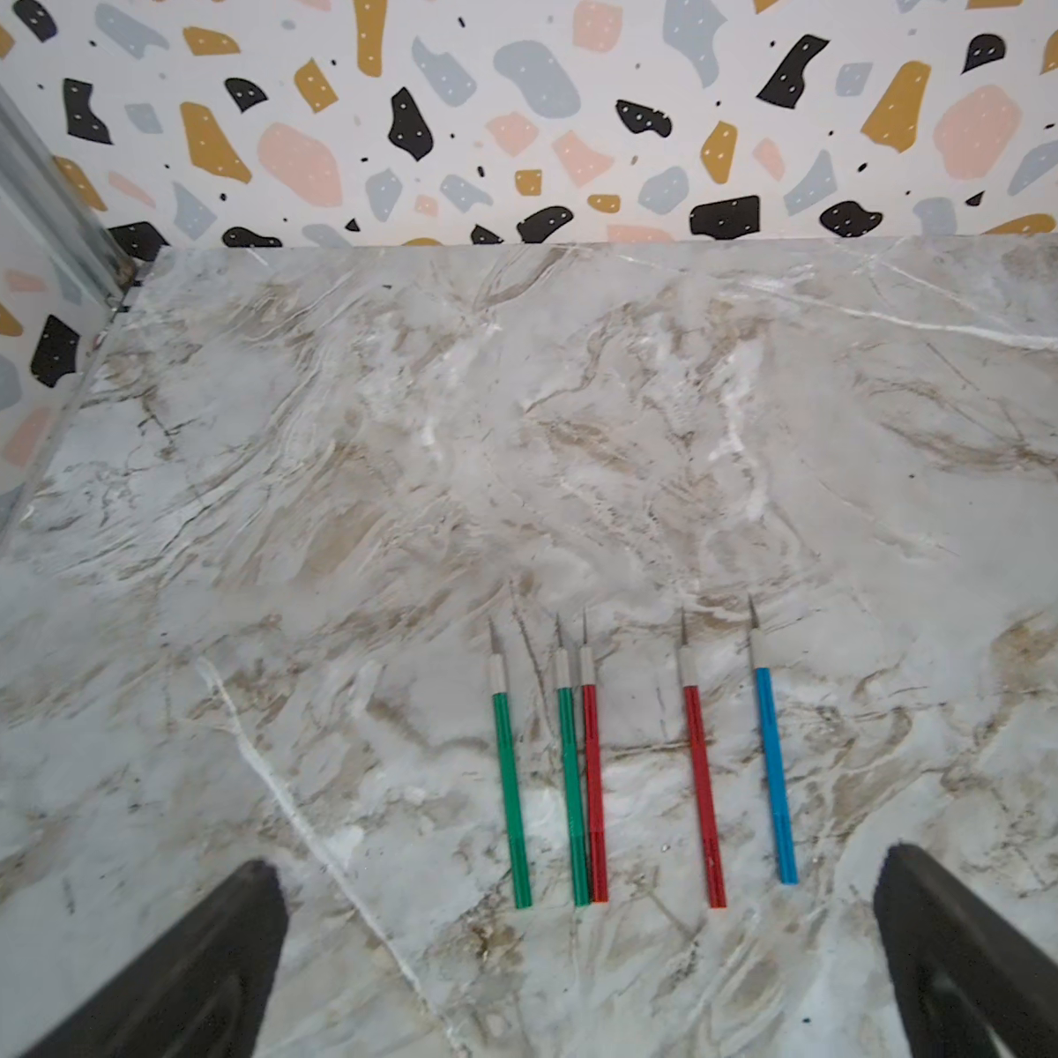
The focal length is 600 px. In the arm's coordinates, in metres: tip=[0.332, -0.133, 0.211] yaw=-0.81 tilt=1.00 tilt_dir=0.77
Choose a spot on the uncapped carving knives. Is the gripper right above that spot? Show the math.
Uncapped carving knives: pixel (592, 778)
Where the gripper would land: (581, 911)
Error right in the image ~ 0.006 m
Error up in the image ~ 0.053 m
Image right, in the arm's axes = (cos(yaw), sin(yaw)) = (cos(-0.81), sin(-0.81)) = (0.689, -0.724)
Image up, in the arm's axes = (-sin(yaw), cos(yaw)) = (0.724, 0.689)
Move = error right * image right + error up * image up = 0.006 * (0.689, -0.724) + 0.053 * (0.724, 0.689) = (0.043, 0.032) m
New position = tip + move = (0.332, -0.133) + (0.043, 0.032) = (0.375, -0.101) m
Length of the move = sqrt(0.043**2 + 0.032**2) = 0.054 m
Lined up (within 0.02 m)? 0.054 >= 0.02, so no
